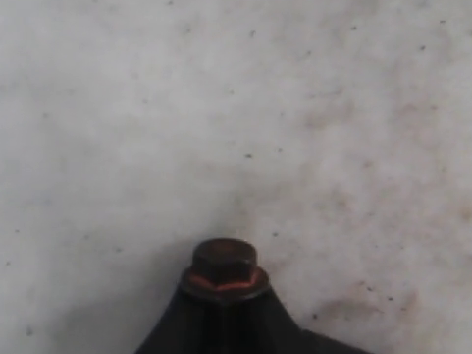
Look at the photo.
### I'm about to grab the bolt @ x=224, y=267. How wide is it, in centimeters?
1.8 centimeters.

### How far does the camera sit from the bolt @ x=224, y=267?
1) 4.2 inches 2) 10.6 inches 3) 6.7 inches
1) 4.2 inches

